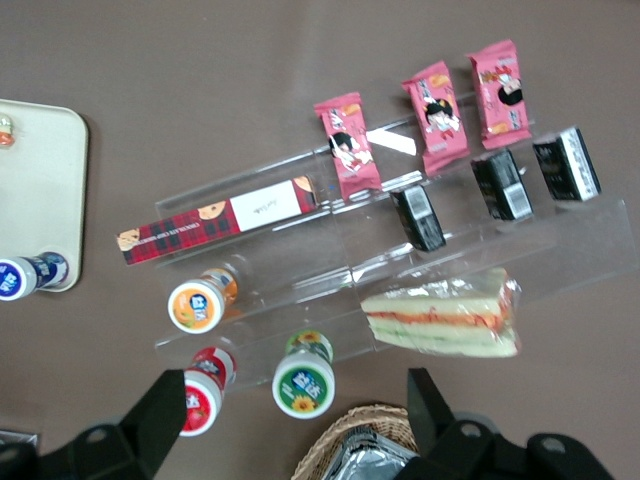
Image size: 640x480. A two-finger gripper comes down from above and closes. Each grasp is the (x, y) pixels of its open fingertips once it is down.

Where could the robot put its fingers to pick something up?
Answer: [[459, 105], [524, 89]]

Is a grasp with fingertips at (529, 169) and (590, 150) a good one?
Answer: Yes

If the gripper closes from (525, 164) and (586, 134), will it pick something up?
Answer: Yes

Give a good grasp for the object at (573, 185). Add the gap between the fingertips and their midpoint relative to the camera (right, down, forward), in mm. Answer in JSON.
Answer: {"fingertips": [[535, 180], [594, 164]], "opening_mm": 66, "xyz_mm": [266, -75, 423]}

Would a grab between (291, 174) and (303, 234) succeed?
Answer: No

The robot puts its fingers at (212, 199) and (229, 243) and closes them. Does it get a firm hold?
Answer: Yes

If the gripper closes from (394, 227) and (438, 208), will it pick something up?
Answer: Yes

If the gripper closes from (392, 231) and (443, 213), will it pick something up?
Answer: Yes

